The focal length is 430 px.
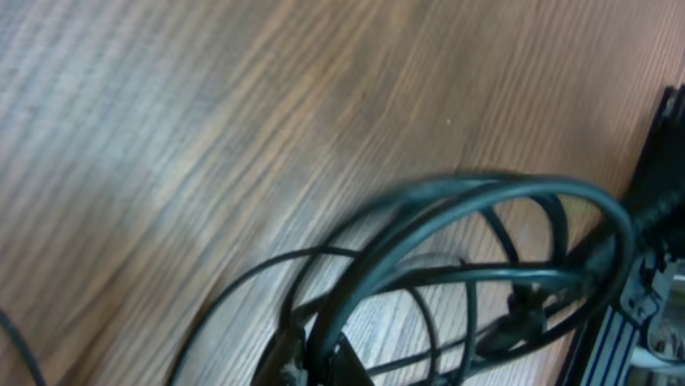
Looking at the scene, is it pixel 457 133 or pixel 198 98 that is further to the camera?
pixel 457 133

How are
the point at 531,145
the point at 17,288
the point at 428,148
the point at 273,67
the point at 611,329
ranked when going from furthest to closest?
the point at 611,329, the point at 531,145, the point at 428,148, the point at 273,67, the point at 17,288

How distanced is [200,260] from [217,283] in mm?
16

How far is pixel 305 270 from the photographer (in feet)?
0.837

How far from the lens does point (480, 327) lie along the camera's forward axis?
323 millimetres

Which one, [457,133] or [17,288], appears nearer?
[17,288]

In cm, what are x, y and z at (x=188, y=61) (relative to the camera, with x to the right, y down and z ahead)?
(-8.1, -6.9, 22.0)

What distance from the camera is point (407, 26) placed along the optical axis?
29.3cm

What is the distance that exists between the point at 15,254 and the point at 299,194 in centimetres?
14.3

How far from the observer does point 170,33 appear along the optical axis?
8.46 inches

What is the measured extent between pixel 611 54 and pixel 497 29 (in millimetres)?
156

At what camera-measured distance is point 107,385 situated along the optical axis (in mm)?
201

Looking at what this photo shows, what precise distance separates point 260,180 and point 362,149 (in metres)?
0.072

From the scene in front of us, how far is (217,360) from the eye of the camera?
228 millimetres

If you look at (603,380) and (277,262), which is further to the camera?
(603,380)

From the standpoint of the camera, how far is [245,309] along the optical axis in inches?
9.31

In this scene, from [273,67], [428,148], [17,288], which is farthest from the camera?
[428,148]

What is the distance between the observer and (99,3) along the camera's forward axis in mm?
198

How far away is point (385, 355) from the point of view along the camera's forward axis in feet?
0.937

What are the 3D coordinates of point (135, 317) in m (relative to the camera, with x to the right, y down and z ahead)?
(-0.105, 0.063, 0.207)

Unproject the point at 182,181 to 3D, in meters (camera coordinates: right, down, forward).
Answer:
(-0.084, -0.006, 0.218)

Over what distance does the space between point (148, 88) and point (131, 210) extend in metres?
0.063

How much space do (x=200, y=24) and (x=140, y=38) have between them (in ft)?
0.106
